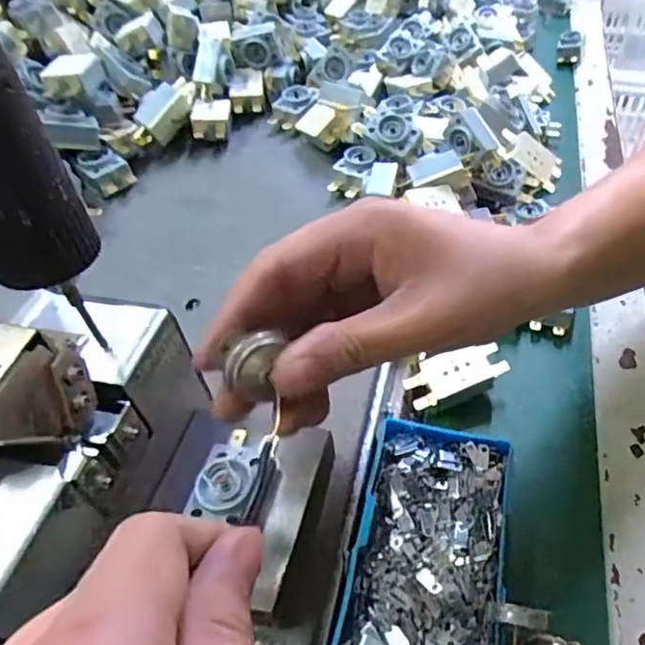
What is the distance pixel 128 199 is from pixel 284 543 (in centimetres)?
28.1

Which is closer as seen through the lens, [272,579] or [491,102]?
[272,579]

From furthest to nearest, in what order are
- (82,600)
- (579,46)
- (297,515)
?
(579,46) > (297,515) > (82,600)

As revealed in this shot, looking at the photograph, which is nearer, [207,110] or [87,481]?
[87,481]

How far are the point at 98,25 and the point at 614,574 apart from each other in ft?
1.755

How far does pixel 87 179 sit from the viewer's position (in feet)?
1.424

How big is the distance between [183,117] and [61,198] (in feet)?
0.956

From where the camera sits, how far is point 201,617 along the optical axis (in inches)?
5.48

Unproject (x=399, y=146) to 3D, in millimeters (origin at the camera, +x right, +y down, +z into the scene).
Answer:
(55, -123, 399)

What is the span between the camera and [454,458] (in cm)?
29.4

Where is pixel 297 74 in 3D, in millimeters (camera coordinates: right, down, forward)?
(-18, -213, 510)

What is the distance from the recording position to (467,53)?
0.491 m

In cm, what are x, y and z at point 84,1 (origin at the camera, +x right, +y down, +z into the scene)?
(-18.3, -25.6, 50.1)

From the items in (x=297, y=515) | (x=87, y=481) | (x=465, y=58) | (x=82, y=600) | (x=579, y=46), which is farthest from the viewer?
(x=579, y=46)

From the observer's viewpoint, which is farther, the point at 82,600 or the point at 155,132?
the point at 155,132

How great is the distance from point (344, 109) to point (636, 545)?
0.341 meters

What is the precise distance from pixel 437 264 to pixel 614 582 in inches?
7.24

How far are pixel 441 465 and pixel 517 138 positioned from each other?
0.262m

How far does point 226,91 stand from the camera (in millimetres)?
480

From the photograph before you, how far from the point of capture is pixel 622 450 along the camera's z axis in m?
0.303

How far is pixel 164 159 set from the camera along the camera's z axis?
46.6cm

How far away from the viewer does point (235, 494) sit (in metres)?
0.249

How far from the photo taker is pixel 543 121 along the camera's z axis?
0.491 m
